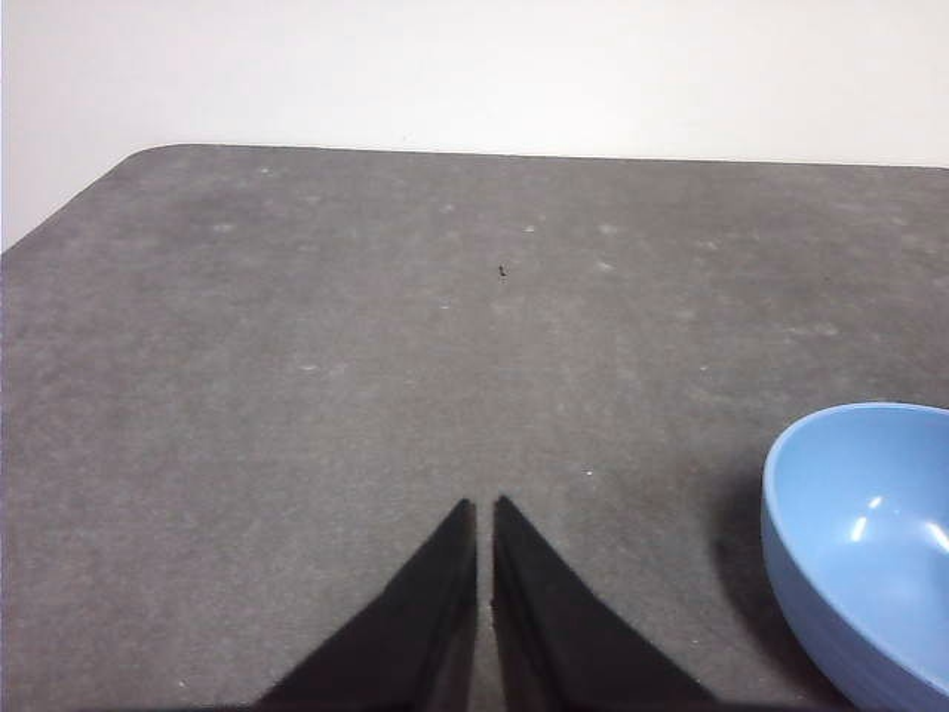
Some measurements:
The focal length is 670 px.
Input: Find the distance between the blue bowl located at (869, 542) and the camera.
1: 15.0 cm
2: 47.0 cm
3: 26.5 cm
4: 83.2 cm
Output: 3
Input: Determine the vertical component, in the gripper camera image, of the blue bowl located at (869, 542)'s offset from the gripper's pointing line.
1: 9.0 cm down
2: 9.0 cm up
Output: 1
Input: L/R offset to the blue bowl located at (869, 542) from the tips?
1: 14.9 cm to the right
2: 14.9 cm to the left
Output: 1
